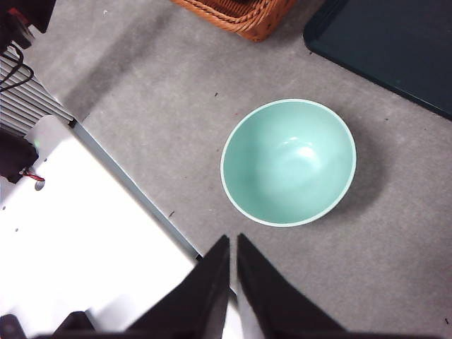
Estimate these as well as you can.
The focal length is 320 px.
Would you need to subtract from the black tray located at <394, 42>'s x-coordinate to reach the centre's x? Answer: yes
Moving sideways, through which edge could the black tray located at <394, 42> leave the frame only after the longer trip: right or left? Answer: left
